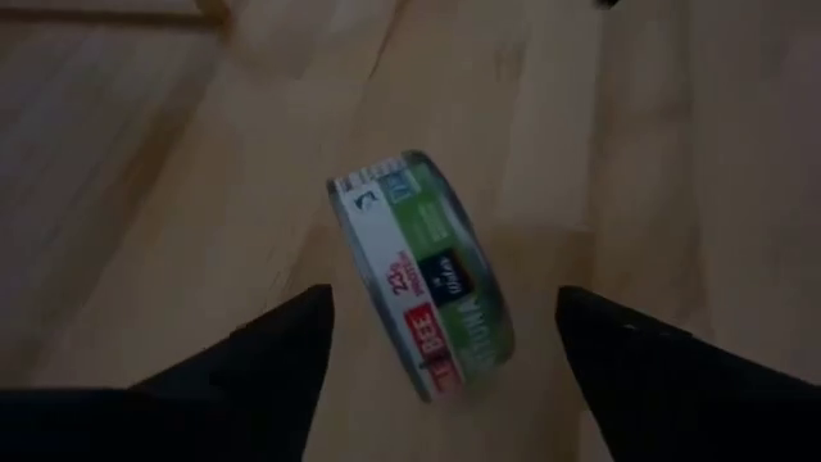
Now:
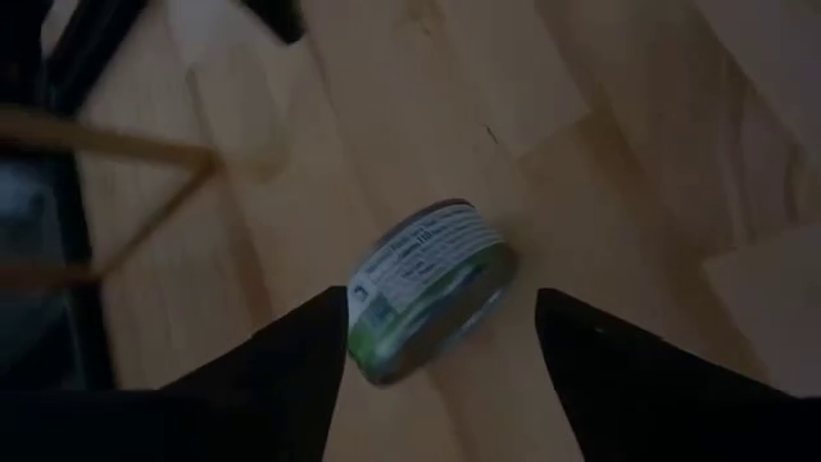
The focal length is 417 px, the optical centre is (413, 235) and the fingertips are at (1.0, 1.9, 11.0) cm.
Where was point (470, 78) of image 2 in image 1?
[504, 135]
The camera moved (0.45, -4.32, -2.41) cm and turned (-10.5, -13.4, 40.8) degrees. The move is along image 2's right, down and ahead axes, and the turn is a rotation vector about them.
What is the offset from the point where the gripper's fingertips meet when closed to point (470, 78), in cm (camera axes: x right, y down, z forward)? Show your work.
In image 1: (504, 135)
Lens distortion: small
Corrected for the turn = (504, 135) rotated by (10.5, 13.4, -40.8) degrees = (484, -31)
Shift in y = -31 − 78 = -109 px
Pixels from centre = -31 − 235 = -266 px
Depth = (focal length × move down − pixels from centre × move ahead) ÷ shift = (417 × (-4.32) − (-266) × (-2.41)) ÷ (-109) = (-1801.44 − 641.06) ÷ (-109) = -2442.5 ÷ (-109) = 22.4 cm
Right of the camera = (x − centre x) × depth ÷ focal length = (470 − 413) × 22.4 ÷ 417 = 3.1 cm
Down from the camera = (y − centre y) × depth ÷ focal length = (78 − 235) × 22.4 ÷ 417 = -8.4 cm
Offset = (right, down, depth) − fingertips = (3.1, -8.4, 22.4) − (1.0, 1.9, 11.0) = (2.1, -10.3, 11.4) cm
If I closed now, would that point be between the fingertips? no
